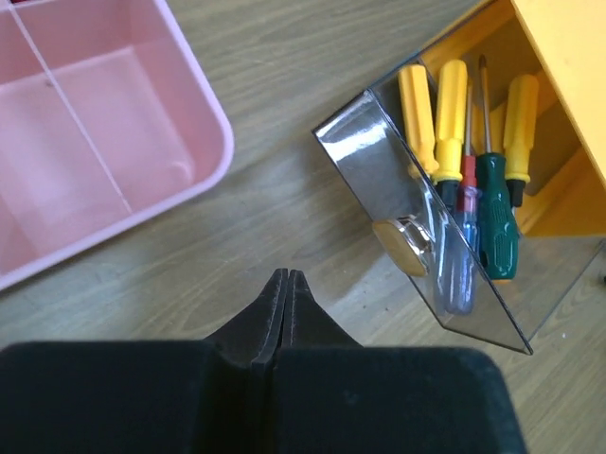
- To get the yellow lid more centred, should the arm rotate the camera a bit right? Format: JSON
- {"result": "yes"}
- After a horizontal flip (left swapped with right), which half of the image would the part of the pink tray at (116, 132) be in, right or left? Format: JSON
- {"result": "right"}
